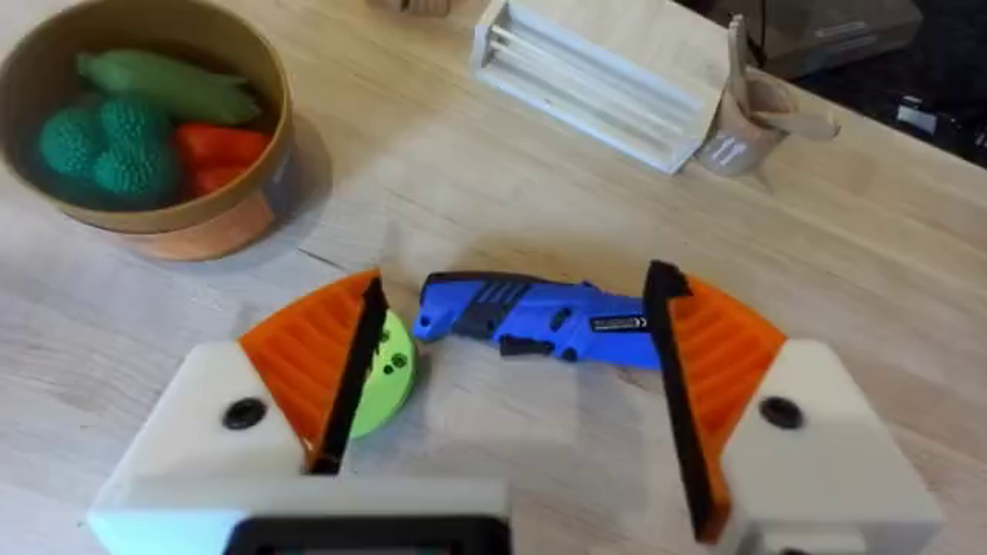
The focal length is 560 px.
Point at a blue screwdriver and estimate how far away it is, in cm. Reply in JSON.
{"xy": [531, 321], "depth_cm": 35.5}
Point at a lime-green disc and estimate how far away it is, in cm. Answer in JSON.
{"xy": [383, 378], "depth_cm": 34.5}
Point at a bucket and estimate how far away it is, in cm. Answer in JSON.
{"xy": [202, 232], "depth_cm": 30.9}
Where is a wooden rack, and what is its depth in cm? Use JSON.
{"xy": [608, 77], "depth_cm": 43.7}
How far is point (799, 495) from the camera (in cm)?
10.0
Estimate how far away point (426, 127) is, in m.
0.440
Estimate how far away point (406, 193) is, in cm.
41.5
